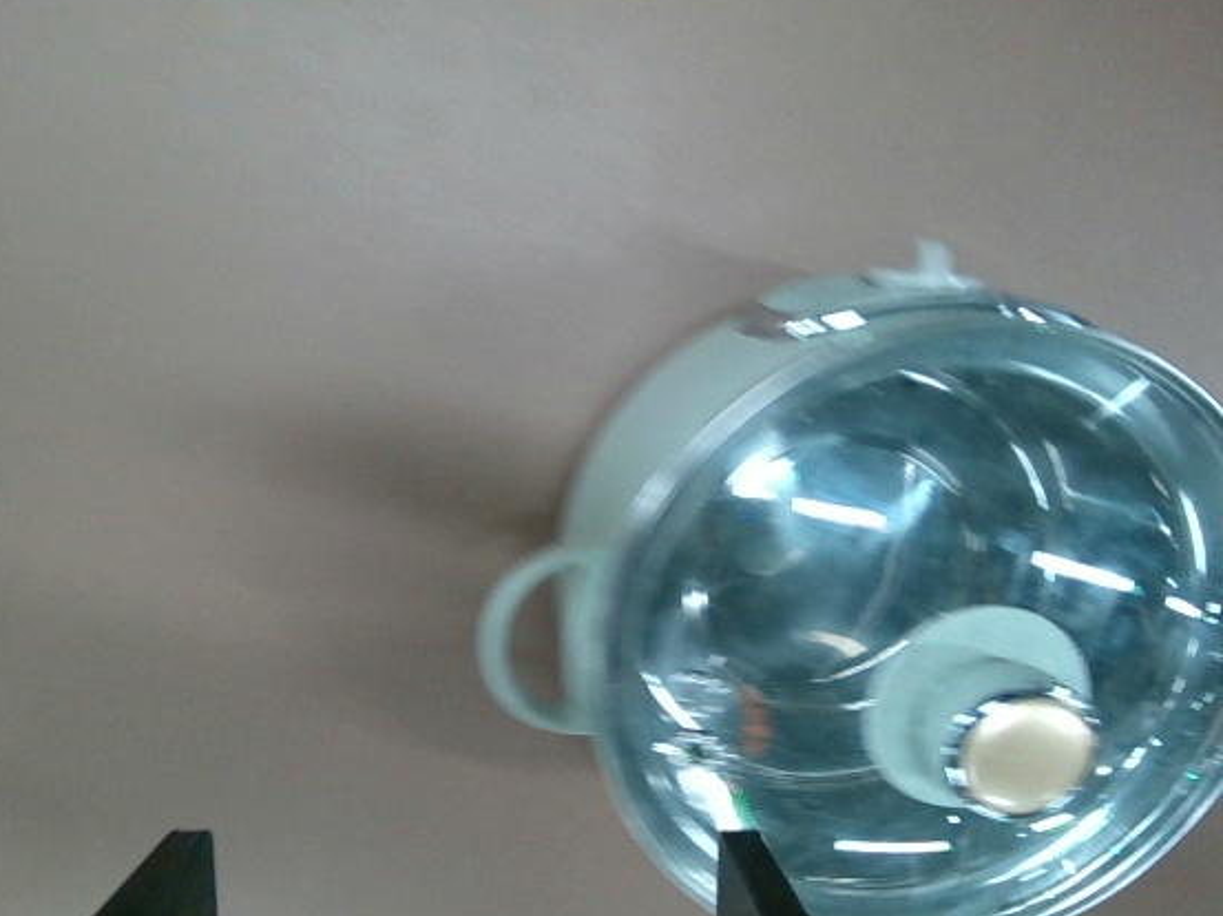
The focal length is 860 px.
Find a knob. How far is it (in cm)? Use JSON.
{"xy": [1025, 753], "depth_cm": 23.1}
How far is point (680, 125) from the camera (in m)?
0.37
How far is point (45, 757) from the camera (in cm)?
43.7
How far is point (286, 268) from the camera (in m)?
0.38
